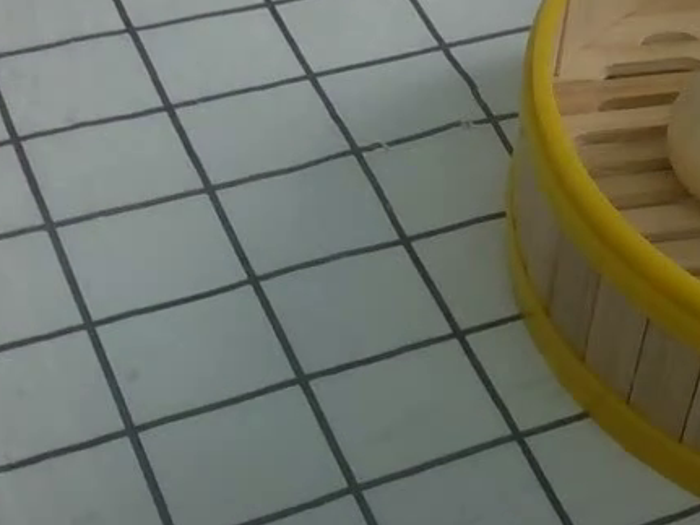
Prompt: Which is closest to the camera between the spot at pixel (390, 208) and the spot at pixel (101, 480)?
Response: The spot at pixel (101, 480)

Prompt: Which is closest to the camera between the spot at pixel (338, 312) and the spot at pixel (371, 96)?
Response: The spot at pixel (338, 312)

Prompt: Which is closest to the camera between the spot at pixel (70, 166) and the spot at pixel (226, 516)?
Response: The spot at pixel (226, 516)

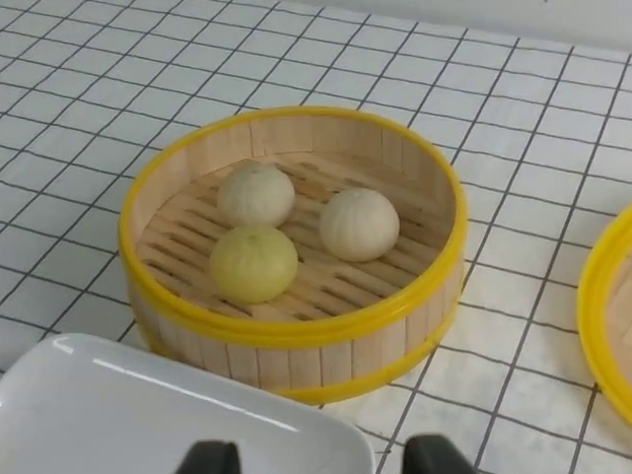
Prompt: Which is closest to the camera between the spot at pixel (393, 384) and the spot at pixel (442, 37)?
Response: The spot at pixel (393, 384)

Prompt: Which is closest to the camera between the spot at pixel (611, 68) and the spot at pixel (222, 369)?
Response: The spot at pixel (222, 369)

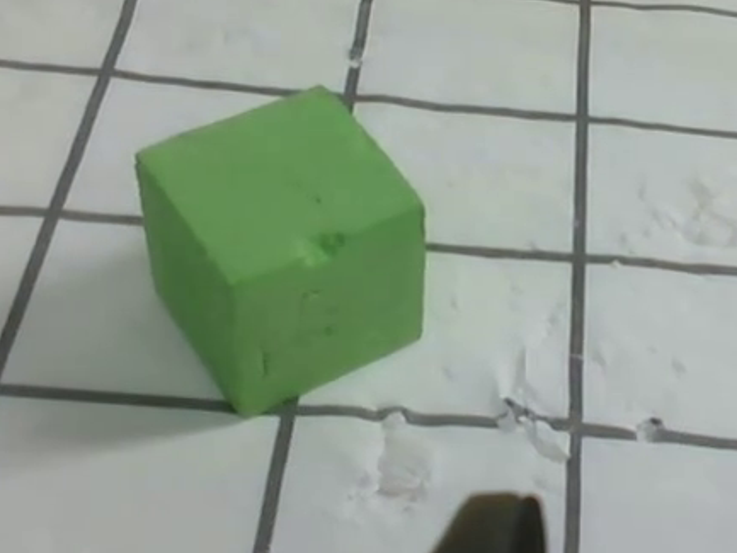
Prompt: Which is closest to the camera between the spot at pixel (341, 329) and the spot at pixel (519, 60)?
Response: The spot at pixel (341, 329)

Prompt: Which is closest to the camera between the spot at pixel (251, 22) and the spot at pixel (303, 407)?
Response: The spot at pixel (303, 407)

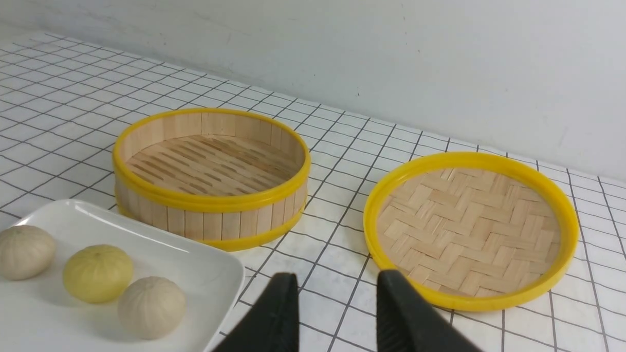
Prompt: Which is closest to the camera between the spot at pixel (140, 191) and the spot at pixel (188, 319)?
Response: The spot at pixel (188, 319)

Prompt: Which is closest to the camera between the spot at pixel (236, 97) and the spot at pixel (375, 270)?
Response: The spot at pixel (375, 270)

